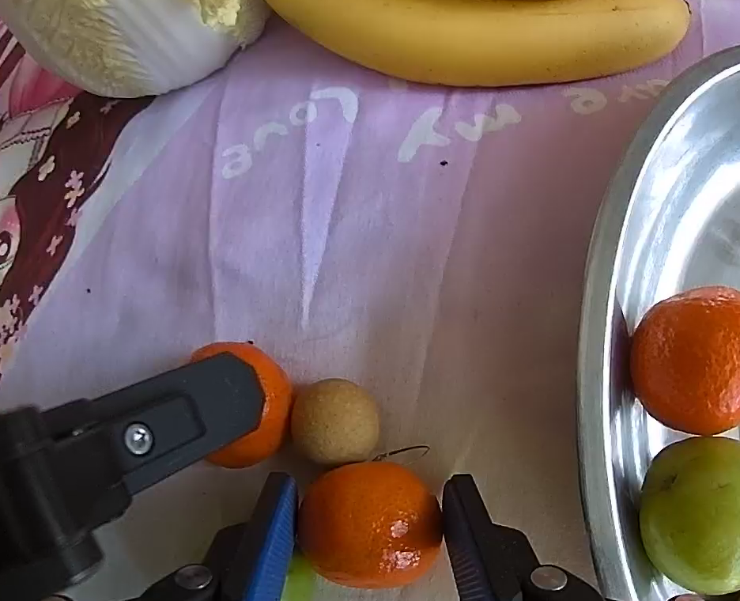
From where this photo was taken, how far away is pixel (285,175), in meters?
0.168 meters

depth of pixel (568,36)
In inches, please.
5.6 inches

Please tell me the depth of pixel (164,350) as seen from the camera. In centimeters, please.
16.2 centimeters

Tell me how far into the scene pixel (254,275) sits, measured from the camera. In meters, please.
0.161 meters

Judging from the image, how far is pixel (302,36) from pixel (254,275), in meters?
0.110 meters

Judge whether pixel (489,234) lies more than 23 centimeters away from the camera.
no

